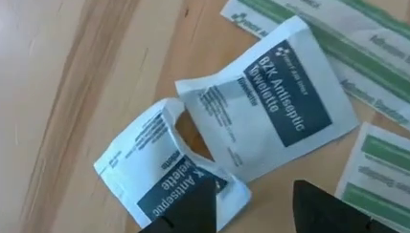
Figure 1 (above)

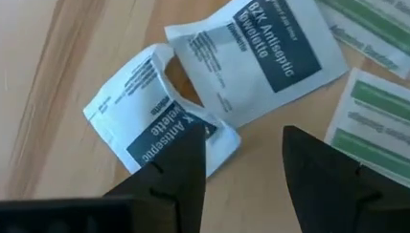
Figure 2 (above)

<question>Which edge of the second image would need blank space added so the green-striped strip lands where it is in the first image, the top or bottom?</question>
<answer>top</answer>
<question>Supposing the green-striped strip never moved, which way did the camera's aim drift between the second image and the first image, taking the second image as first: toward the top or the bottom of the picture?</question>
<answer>the top</answer>
